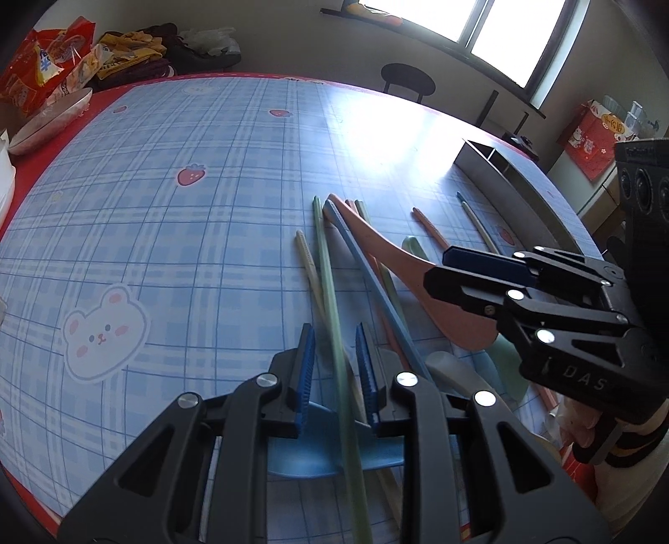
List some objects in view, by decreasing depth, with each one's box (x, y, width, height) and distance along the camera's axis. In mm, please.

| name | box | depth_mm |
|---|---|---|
| black chair | [381, 63, 55, 40] | 841 |
| pink chopstick | [413, 207, 37, 43] | 206 |
| green chopstick | [355, 200, 53, 127] | 155 |
| beige plastic spoon | [425, 352, 136, 112] | 126 |

